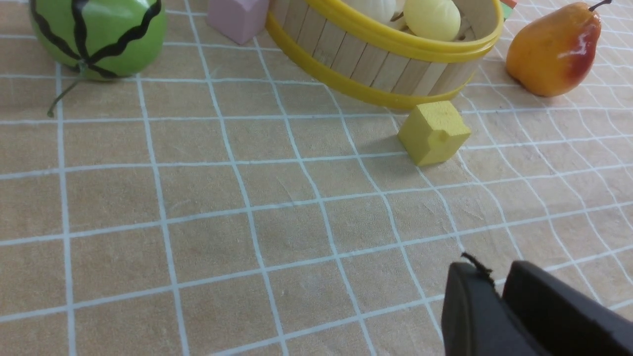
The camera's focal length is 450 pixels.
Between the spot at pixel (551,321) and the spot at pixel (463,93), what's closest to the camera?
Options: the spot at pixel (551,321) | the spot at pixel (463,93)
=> the spot at pixel (551,321)
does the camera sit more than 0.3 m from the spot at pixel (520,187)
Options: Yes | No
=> Yes
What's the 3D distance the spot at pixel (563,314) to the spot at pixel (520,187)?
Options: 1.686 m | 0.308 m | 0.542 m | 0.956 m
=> 0.308 m
